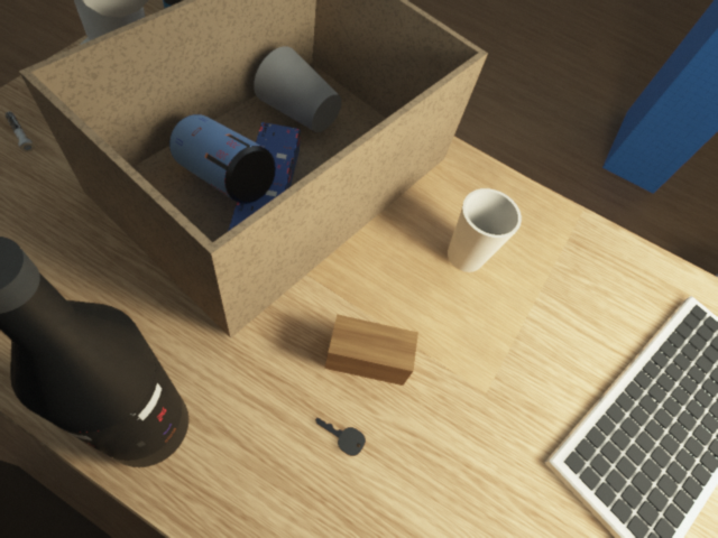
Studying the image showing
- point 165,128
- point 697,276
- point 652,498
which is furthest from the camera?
point 697,276

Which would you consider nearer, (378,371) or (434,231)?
(378,371)

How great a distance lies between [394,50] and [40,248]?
474 mm

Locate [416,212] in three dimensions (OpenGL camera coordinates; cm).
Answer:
(7.4, 7.3, -64.0)

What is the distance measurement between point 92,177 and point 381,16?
15.04 inches

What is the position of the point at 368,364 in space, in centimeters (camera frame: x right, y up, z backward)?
(0.9, -9.4, -48.9)

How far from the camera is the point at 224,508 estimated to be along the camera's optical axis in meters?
0.445

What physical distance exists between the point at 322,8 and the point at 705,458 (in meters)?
0.695

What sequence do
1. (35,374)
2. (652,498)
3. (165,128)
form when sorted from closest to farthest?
(35,374) → (652,498) → (165,128)

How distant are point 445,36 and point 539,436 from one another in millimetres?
448

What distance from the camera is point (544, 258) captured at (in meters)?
0.631

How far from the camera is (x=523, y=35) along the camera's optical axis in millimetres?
2314

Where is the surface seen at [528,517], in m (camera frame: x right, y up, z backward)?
(0.162, -0.237, -0.476)

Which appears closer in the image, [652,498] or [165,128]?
[652,498]

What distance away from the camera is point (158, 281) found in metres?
0.545

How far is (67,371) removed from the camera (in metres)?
0.272

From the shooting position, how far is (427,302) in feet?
1.894

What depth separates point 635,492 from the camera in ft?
1.588

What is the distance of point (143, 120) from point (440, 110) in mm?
341

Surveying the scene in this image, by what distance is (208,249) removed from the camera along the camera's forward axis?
37.9cm

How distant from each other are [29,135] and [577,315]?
2.318ft

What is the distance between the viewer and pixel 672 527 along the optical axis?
472 millimetres

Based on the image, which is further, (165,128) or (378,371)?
(165,128)
